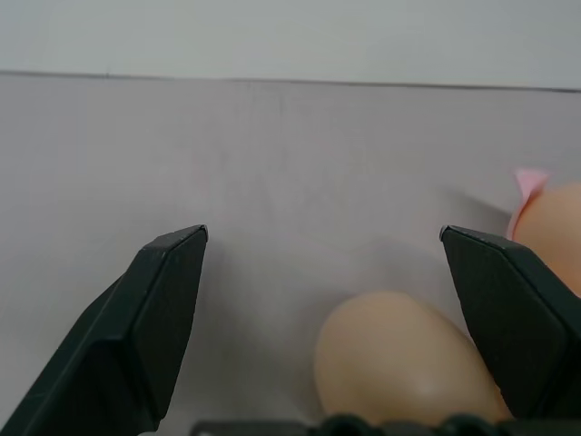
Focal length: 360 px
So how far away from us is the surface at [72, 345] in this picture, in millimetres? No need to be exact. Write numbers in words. fifty-seven millimetres
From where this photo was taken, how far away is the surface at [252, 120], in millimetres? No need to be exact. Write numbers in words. one hundred forty-eight millimetres
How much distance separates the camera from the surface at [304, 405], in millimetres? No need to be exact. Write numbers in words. eighty-eight millimetres
